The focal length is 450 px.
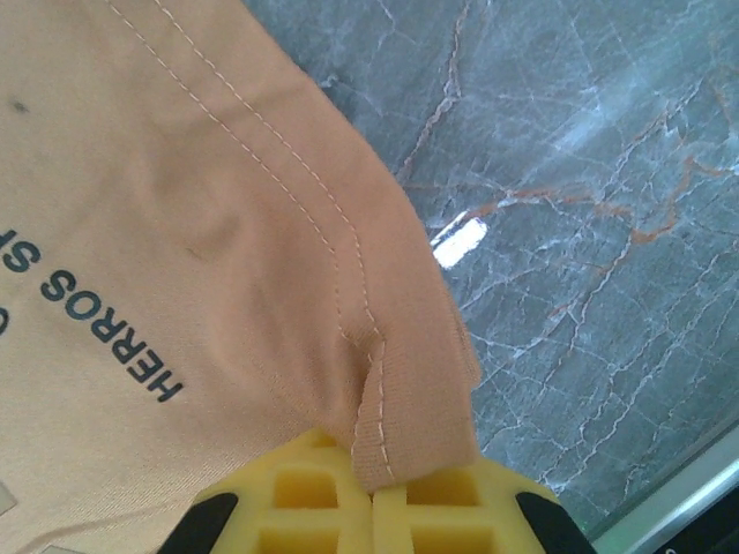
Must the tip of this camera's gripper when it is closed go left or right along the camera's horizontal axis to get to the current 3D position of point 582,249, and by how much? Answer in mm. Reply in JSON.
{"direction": "right", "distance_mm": 55}

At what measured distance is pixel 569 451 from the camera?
0.469 ft

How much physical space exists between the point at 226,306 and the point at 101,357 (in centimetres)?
3.0

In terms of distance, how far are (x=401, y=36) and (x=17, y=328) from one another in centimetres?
10.2

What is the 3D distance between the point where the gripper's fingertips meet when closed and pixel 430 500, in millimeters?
24

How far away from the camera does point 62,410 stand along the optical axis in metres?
0.100

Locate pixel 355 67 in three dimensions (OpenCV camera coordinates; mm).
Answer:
(-4, -43, 95)

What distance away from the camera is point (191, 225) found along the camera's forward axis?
0.096 metres

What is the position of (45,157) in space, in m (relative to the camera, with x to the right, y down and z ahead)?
(-0.064, -0.023, 0.088)

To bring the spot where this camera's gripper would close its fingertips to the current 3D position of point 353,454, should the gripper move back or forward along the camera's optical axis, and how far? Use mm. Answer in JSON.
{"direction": "back", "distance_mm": 21}

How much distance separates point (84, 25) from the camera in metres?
0.083

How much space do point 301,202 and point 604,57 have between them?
0.078 meters

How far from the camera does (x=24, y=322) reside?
0.311 feet

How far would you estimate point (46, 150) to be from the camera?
0.087 m

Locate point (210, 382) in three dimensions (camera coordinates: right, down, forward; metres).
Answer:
(-0.038, 0.025, 0.104)

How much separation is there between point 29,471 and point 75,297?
0.141ft

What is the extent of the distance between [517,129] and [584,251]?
3.8cm

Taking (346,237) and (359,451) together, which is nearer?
(359,451)

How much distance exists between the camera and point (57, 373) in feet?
0.322

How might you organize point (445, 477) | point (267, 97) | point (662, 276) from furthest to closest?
point (662, 276) → point (267, 97) → point (445, 477)

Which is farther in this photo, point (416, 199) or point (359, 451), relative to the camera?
point (416, 199)

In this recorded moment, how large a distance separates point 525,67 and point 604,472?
0.426ft

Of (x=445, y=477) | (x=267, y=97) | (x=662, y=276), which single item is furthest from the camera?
(x=662, y=276)

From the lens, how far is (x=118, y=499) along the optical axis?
10.7cm

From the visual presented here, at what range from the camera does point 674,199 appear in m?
0.120

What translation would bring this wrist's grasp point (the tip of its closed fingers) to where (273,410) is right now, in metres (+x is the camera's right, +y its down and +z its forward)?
(-0.024, -0.003, 0.013)

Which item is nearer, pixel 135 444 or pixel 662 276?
pixel 135 444
